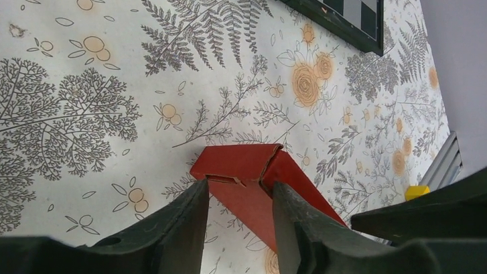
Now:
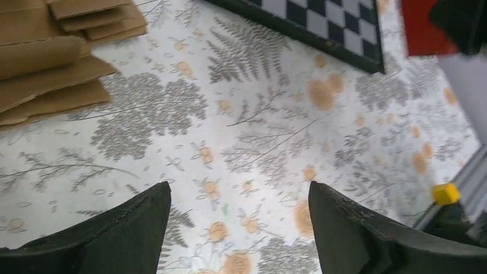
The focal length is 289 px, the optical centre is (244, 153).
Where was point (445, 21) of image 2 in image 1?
out of view
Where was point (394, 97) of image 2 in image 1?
[384, 82]
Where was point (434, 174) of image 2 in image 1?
[410, 173]
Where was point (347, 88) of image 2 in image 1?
[336, 72]
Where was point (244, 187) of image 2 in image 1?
hidden
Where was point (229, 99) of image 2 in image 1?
[177, 101]
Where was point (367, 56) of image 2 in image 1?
[365, 30]
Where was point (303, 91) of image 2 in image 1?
[284, 80]
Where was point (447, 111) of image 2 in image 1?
[428, 96]
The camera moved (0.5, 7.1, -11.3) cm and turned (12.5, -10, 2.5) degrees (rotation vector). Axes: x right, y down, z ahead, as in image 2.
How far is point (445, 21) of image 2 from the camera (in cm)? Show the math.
Same point in image 1: out of view, so can't triangulate
Depth ~ 25.1 cm
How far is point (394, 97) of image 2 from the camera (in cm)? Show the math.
Same point in image 1: (384, 82)
Lens distortion: small
Corrected for the turn = (384, 82) rotated by (-12.5, 10, -2.5) degrees = (444, 135)
Parallax in x = 444 - 394 = 50 px
Pixels from centre = 444 - 244 = 200 px
Depth = (focal length * move right - pixels from centre * move ahead) / parallax = (289 * 0.5 - 200 * (-11.3)) / 50 = (144.5 - (-2260)) / 50 = 2404.5 / 50 = 48.1 cm
